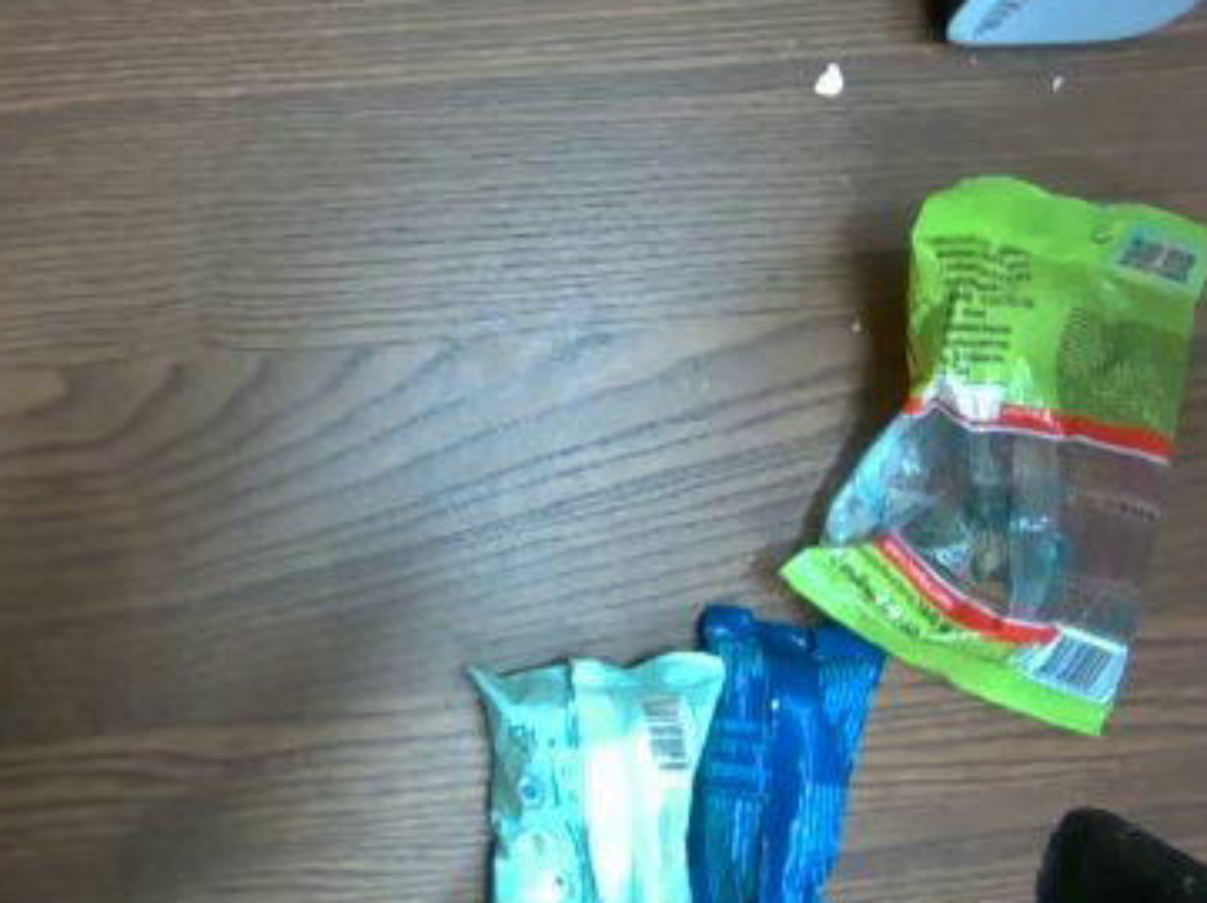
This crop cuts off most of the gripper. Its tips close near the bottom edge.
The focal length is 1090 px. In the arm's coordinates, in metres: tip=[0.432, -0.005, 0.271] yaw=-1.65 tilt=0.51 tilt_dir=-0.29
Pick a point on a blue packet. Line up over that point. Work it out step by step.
Blue packet: pixel (784, 747)
Where the gripper would land: (349, 613)
Error right in the picture ≈ 0.141 m
Error up in the picture ≈ -0.042 m
Picture right, in the arm's axes = (cos(yaw), sin(yaw)) = (cos(-1.65), sin(-1.65)) = (-0.079, -0.997)
Picture up, in the arm's axes = (-sin(yaw), cos(yaw)) = (0.997, -0.079)
Move = error right × picture right + error up × picture up = 0.141 × (-0.079, -0.997) + (-0.042) × (0.997, -0.079) = (-0.053, -0.137) m
Goal = tip + move = (0.432, -0.005) + (-0.053, -0.137) = (0.379, -0.142) m
Length of the move = √((-0.053)² + (-0.137)²) = 0.147 m
Lined up already (within 0.02 m)? 0.147 ≥ 0.02, so no
